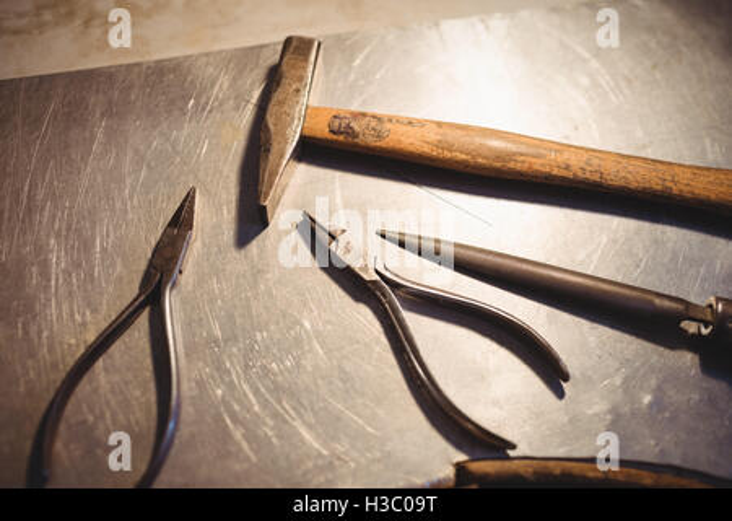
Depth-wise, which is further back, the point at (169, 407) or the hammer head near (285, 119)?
the hammer head near (285, 119)

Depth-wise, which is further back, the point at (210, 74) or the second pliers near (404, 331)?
the point at (210, 74)

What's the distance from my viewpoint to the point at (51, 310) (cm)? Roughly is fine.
24 cm

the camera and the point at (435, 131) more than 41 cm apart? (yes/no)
no

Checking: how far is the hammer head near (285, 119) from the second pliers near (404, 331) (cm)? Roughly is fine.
10 cm

